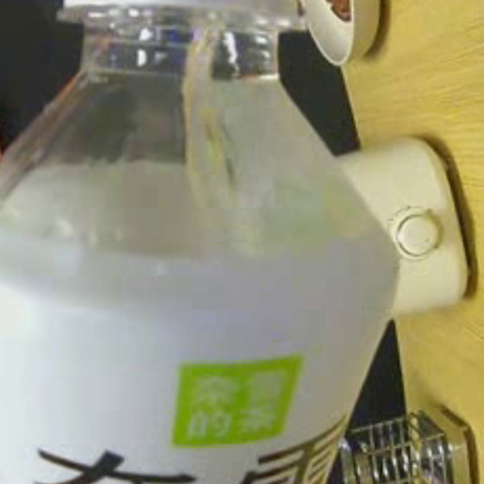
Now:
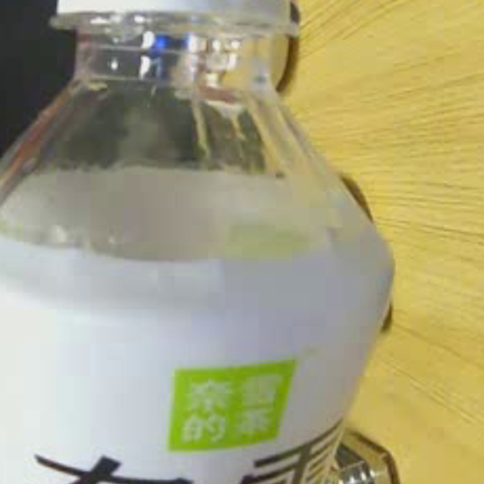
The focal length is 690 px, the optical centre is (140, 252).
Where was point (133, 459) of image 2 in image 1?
moved
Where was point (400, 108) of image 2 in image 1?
[483, 63]
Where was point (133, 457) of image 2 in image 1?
moved
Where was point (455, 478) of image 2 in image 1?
out of view
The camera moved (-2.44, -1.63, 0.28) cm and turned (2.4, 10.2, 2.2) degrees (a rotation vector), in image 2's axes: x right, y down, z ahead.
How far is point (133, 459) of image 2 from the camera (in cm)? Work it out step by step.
In image 1: it moved, so can't triangulate
Depth by eye ≈ 7.6 cm
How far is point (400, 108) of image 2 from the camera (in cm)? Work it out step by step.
In image 1: (483, 63)
Lens distortion: too large to triangulate
Depth by eye ≈ 35.4 cm
